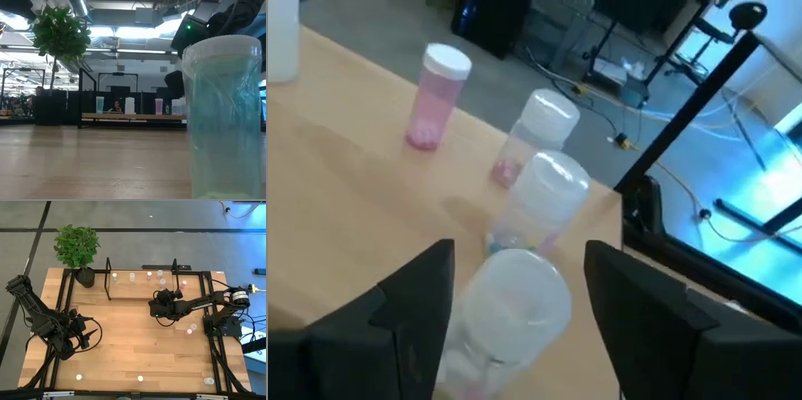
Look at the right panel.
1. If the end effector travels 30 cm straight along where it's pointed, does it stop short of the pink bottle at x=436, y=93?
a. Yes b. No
b
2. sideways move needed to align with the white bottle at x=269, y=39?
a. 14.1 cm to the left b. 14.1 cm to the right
a
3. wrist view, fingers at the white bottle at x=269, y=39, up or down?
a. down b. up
b
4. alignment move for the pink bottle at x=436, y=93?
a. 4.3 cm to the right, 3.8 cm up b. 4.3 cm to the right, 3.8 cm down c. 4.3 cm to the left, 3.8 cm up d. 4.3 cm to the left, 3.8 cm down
c
